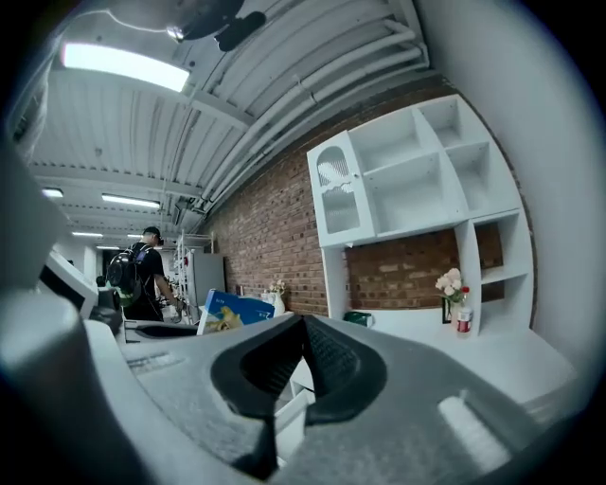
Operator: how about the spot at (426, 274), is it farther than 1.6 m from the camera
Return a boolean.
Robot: False
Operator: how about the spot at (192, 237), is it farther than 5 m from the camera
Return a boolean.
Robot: False
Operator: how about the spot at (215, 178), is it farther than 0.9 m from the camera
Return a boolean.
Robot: True
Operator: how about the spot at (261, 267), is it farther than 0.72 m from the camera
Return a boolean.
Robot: True
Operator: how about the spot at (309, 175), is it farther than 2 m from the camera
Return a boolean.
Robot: False
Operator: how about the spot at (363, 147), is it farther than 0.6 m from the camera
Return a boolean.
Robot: True
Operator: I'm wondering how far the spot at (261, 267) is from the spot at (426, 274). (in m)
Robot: 1.57 m
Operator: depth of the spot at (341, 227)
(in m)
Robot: 0.73 m
